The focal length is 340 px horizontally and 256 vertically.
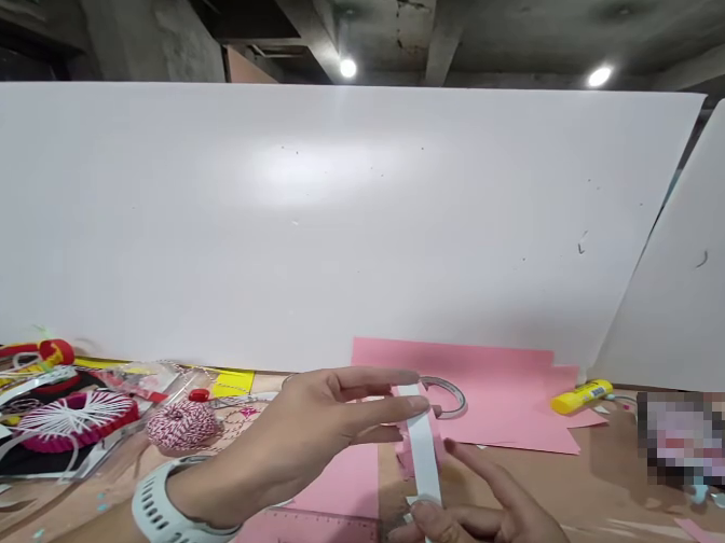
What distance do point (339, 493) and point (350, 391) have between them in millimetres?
177

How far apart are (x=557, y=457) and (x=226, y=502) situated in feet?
1.303

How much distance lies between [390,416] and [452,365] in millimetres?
328

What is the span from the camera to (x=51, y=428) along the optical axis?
35.0 cm

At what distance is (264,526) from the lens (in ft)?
0.851

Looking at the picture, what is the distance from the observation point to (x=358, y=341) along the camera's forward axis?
508 millimetres

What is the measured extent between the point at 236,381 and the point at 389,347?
246 mm

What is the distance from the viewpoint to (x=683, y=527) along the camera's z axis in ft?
0.884

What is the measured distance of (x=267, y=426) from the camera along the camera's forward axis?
0.179 m

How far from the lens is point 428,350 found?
1.667ft

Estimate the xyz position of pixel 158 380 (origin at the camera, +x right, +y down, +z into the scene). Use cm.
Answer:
(-30.5, 21.4, 47.6)

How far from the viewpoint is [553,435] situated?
0.396 metres

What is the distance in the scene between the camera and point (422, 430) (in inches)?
8.15

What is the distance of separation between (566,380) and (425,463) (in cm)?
40.2

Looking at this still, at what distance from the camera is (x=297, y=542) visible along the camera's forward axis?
244 mm

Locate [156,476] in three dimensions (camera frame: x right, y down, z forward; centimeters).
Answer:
(-11.8, 15.4, 16.9)

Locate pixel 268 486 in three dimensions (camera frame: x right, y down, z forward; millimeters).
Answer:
(-52, 155, 162)
